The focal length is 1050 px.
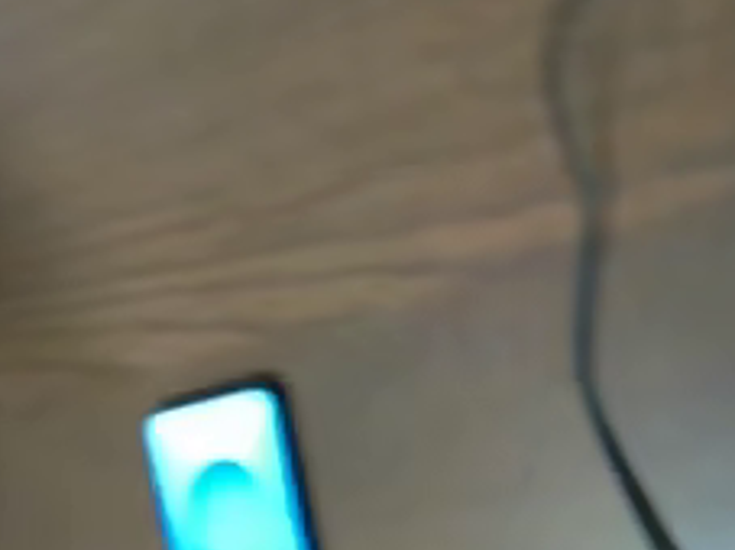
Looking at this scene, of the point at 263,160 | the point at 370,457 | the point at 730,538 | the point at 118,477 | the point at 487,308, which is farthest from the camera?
the point at 118,477

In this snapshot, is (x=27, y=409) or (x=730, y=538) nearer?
(x=730, y=538)

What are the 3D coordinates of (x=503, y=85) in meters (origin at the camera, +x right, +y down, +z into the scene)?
(0.055, -0.076, 0.426)

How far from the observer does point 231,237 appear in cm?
49.7

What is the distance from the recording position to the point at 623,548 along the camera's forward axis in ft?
1.288

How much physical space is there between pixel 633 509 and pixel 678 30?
0.184 meters

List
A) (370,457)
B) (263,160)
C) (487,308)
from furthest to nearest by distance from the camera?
(263,160)
(370,457)
(487,308)

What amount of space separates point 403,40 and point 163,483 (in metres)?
0.227

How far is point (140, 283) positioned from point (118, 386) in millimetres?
51

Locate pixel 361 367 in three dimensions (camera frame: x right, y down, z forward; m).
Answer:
(-0.001, 0.039, 0.459)

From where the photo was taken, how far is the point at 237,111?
0.496 metres

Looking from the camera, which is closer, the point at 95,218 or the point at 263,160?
the point at 263,160

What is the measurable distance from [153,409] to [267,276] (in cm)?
8.8

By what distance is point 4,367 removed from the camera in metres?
0.569

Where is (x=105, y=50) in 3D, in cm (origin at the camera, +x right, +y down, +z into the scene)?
(-11.7, -10.4, 53.8)

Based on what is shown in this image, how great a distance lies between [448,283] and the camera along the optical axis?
0.437 meters

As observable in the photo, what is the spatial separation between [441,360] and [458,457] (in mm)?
41

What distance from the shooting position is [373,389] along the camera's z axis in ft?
1.495

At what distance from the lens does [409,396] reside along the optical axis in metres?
0.446

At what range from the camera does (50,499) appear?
553 millimetres

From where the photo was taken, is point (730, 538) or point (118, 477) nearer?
point (730, 538)

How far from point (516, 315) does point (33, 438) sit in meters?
0.266

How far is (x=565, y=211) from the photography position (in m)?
0.410
